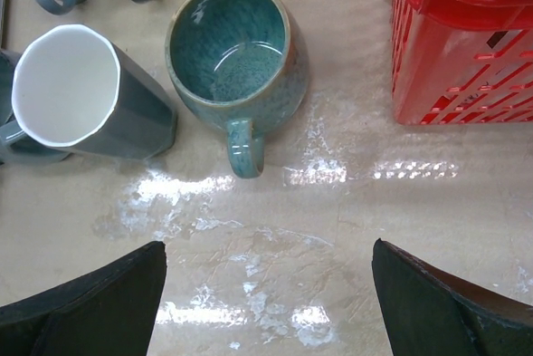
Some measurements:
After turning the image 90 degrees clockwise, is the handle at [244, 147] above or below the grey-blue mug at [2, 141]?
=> below
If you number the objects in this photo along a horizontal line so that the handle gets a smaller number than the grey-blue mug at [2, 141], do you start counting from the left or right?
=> right
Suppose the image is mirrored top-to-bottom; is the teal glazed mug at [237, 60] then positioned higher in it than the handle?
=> no
